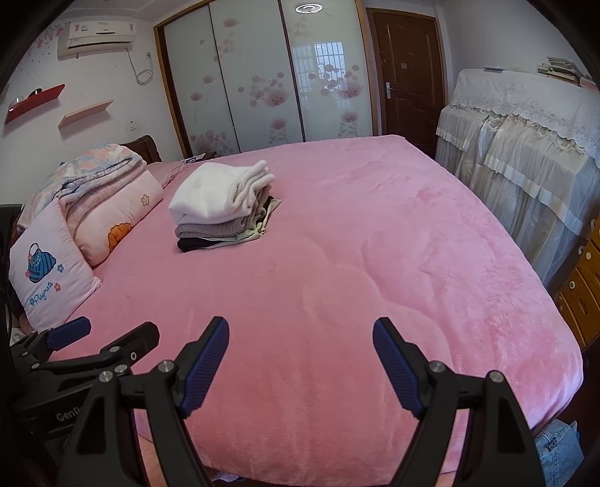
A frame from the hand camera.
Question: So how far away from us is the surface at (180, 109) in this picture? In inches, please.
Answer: 75.7

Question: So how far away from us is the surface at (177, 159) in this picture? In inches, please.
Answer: 84.1

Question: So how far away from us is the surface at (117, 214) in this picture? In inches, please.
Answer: 31.1

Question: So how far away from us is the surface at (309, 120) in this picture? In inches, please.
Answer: 77.3

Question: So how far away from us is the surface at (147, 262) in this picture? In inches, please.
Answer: 25.4

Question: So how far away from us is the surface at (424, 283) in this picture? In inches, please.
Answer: 16.4

